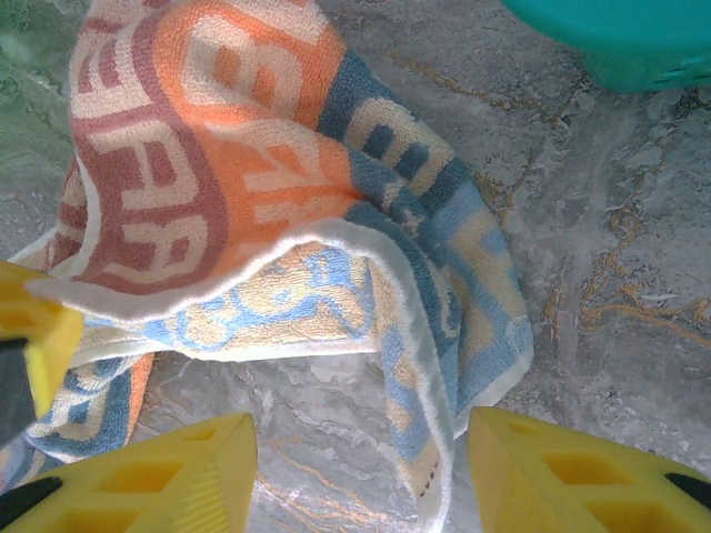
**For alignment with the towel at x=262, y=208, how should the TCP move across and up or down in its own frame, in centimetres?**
3.7 centimetres left, then 2.2 centimetres up.

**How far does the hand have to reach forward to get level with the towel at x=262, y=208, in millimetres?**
90 millimetres.

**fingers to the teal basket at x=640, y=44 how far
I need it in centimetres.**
8.5 centimetres.

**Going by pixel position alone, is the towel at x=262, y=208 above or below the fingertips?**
Above.

